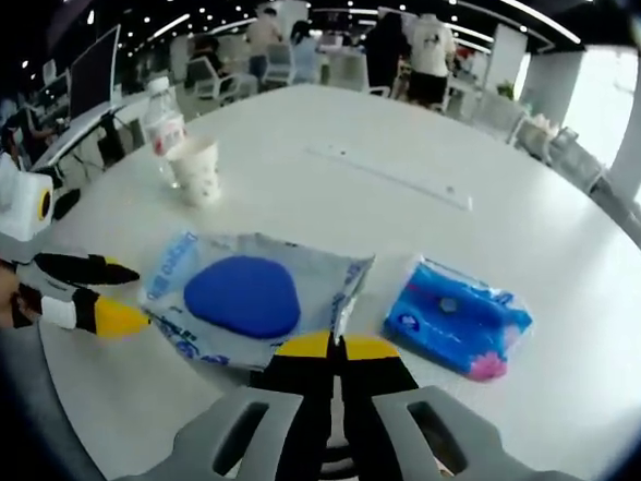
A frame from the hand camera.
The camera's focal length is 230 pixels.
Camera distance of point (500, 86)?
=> About 186 cm.
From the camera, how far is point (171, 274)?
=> That's 19 cm.
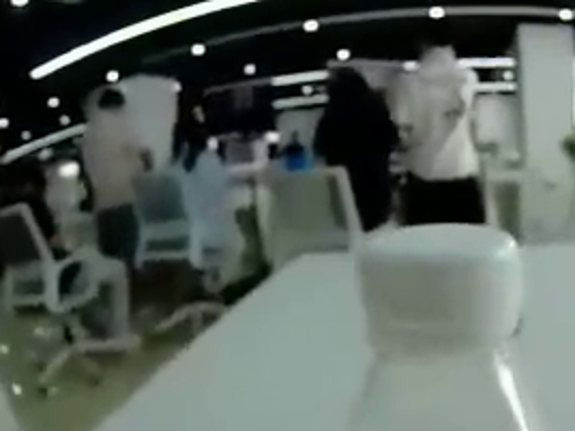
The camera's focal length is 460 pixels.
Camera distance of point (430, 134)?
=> About 232 cm.
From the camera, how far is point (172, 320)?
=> That's 282 cm.
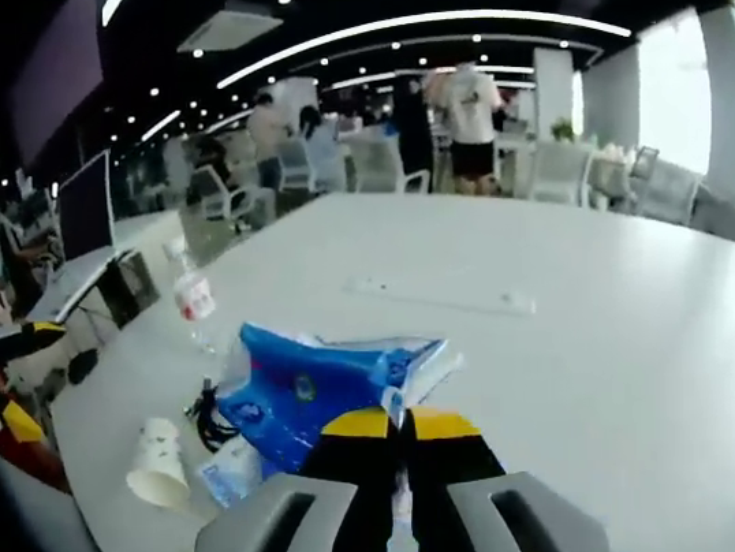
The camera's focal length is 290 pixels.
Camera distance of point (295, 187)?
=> About 276 cm.
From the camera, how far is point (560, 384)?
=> That's 25 cm.
